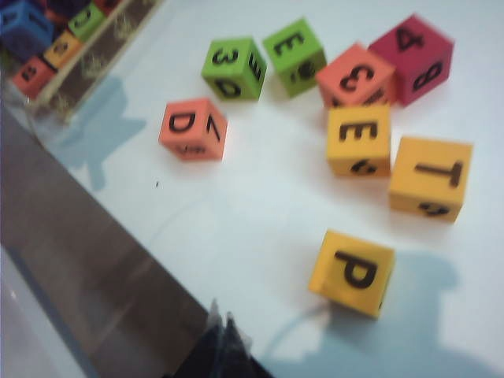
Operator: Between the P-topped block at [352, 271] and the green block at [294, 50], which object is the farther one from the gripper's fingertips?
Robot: The green block.
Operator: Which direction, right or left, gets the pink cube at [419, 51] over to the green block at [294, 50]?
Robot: Left.
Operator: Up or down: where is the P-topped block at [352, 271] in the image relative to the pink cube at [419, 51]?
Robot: Down.
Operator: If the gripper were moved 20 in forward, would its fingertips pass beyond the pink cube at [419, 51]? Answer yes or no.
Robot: Yes.
